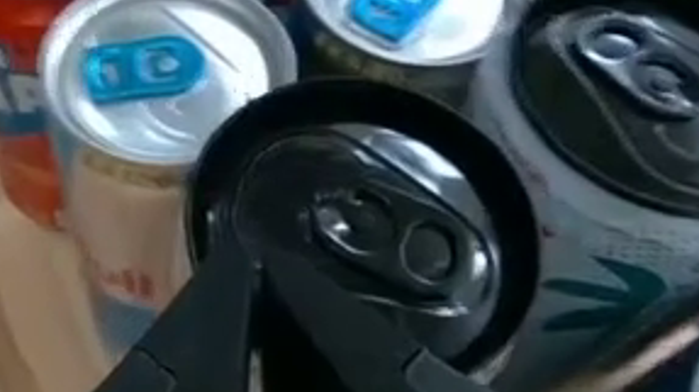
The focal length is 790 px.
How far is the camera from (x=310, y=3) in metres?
0.171

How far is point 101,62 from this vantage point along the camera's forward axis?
0.154 metres

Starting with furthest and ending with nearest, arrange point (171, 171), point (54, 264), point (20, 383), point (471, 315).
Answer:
point (54, 264), point (20, 383), point (171, 171), point (471, 315)

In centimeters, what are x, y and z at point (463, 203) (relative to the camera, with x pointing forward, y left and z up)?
(13.1, -1.7, -0.1)

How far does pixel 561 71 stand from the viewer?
147 mm

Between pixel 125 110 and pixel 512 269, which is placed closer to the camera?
pixel 512 269

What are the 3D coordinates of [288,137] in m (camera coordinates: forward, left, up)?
(0.131, 0.010, 0.010)

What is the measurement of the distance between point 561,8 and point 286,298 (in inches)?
3.63

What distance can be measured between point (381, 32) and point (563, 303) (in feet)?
0.211

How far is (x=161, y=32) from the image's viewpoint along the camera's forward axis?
0.161 metres

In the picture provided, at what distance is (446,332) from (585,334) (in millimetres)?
58

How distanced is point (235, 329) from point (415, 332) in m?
0.043

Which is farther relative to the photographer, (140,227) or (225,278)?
(140,227)

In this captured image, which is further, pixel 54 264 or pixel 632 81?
pixel 54 264

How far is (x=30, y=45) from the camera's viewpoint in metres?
0.181

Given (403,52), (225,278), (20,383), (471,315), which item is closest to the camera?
(225,278)

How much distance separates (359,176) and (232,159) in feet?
0.067

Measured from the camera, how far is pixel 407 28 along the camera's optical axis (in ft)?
0.562

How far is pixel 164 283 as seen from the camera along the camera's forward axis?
17.4cm

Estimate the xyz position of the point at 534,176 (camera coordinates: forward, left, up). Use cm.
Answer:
(13.8, -2.9, 0.3)

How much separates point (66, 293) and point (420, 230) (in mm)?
226

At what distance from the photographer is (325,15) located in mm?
170

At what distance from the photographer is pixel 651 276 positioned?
14.5 cm
